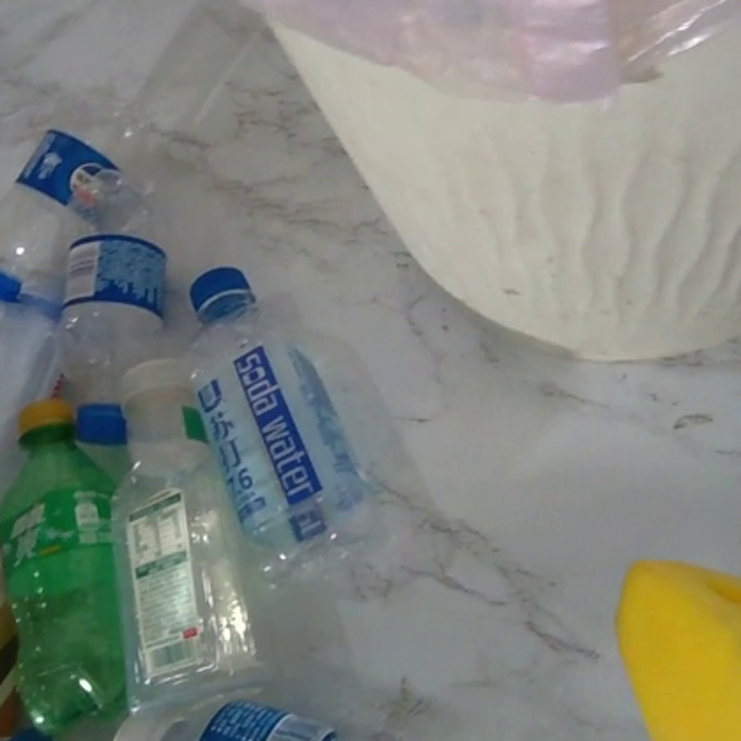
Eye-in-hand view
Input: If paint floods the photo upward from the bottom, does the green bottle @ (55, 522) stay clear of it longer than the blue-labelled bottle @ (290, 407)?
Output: No
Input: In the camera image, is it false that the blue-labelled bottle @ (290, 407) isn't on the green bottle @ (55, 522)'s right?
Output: Yes
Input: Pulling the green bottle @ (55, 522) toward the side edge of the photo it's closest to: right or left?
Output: Left
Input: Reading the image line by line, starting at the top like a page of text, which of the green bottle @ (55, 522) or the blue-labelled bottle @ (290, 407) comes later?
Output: The green bottle
